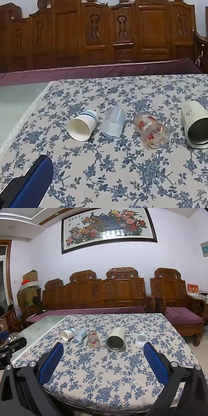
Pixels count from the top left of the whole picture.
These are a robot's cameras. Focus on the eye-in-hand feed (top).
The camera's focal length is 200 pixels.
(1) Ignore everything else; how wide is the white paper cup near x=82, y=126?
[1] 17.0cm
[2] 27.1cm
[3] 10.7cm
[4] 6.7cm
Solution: [4] 6.7cm
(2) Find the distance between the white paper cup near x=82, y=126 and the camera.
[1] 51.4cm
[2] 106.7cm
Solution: [1] 51.4cm
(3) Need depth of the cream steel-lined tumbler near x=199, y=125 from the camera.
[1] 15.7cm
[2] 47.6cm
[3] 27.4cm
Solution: [2] 47.6cm
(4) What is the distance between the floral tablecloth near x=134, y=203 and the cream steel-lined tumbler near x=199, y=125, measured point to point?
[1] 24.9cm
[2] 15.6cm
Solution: [1] 24.9cm
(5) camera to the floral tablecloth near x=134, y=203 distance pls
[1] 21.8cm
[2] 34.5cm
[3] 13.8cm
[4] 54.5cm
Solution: [2] 34.5cm
